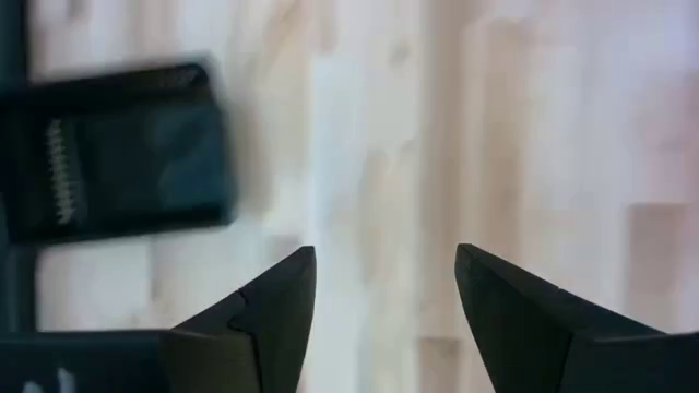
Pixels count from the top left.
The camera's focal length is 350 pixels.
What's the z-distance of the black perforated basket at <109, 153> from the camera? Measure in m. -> 0.281 meters.
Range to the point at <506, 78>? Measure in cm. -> 27.9 centimeters.
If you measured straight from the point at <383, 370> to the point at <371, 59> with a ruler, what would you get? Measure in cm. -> 25.4 centimeters.
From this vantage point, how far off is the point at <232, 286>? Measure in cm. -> 29.2 centimeters.
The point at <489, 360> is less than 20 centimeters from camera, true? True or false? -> True.
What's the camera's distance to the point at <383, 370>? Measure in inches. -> 11.6 inches.
